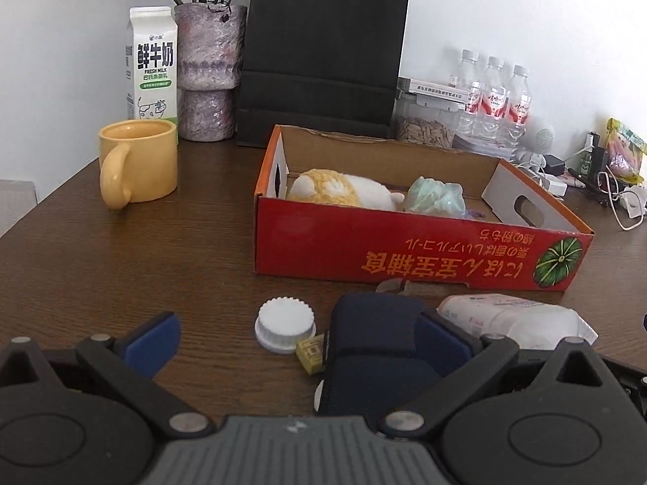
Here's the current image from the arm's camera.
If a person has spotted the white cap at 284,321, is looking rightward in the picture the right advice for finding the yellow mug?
No
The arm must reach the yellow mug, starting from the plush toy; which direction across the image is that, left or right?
Left
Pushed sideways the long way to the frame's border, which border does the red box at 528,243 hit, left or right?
Left
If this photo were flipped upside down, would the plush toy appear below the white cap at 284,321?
Yes
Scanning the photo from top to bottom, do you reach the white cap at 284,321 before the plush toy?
No
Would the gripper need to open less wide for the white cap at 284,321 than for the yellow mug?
Yes
